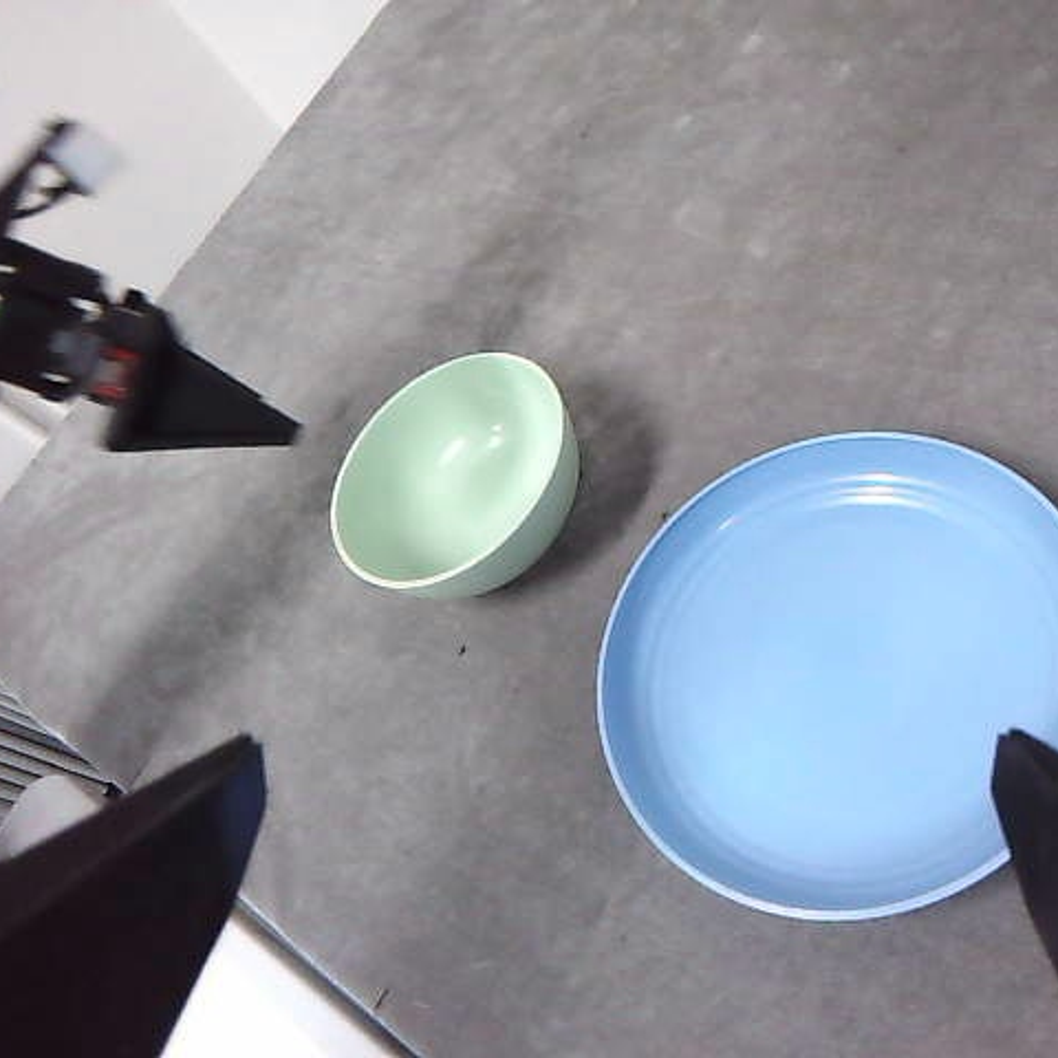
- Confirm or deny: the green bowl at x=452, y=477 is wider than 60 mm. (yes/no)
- yes
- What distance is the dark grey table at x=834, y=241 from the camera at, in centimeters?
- about 51.9 cm
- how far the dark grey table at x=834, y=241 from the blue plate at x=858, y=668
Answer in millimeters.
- about 239 mm
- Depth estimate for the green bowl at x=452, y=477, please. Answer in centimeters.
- about 55.8 cm
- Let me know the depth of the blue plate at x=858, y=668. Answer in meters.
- about 0.400 m
